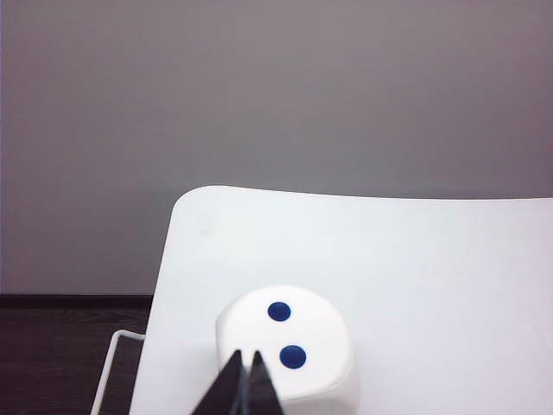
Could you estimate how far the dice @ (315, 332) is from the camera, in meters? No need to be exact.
That's 0.23 m.

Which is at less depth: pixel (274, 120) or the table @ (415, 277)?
It's the table @ (415, 277).

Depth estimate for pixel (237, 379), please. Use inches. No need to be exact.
Pixel (237, 379) sits about 3 in away.

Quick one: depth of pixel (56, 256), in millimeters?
1011 mm.

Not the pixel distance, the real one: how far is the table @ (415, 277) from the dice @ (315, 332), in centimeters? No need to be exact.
approx 19 cm

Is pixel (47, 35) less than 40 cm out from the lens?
No

